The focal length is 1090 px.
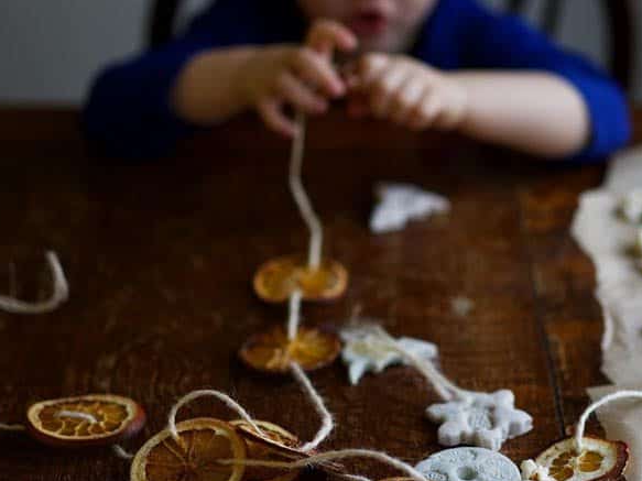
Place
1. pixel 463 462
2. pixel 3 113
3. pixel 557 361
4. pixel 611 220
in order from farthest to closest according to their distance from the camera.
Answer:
pixel 3 113 > pixel 611 220 > pixel 557 361 > pixel 463 462

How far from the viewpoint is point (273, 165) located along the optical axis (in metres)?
1.07

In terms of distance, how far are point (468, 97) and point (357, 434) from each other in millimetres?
445

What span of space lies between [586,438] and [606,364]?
0.34 ft

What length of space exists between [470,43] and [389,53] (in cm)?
11

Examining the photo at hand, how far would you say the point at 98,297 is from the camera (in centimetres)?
86

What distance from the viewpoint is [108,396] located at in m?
0.73

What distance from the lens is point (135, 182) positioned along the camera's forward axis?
3.46 feet

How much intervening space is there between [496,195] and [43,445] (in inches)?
19.0

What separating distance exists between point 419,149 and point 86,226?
332 mm

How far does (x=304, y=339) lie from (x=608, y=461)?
0.24m

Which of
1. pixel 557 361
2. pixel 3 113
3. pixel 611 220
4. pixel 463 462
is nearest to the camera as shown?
pixel 463 462

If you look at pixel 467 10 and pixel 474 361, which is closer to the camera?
pixel 474 361

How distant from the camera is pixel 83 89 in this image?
211cm

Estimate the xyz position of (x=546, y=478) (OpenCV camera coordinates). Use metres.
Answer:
(0.13, 0.13, 0.61)

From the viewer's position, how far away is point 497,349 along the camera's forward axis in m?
0.77

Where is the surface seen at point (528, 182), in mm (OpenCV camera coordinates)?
(196, -55, 1023)

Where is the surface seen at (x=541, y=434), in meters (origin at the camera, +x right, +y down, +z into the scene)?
(0.14, 0.12, 0.67)

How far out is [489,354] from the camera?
30.0 inches

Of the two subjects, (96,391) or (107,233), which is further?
(107,233)

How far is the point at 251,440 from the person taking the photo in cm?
65

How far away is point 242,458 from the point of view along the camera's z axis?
65 cm

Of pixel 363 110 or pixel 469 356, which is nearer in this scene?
pixel 469 356
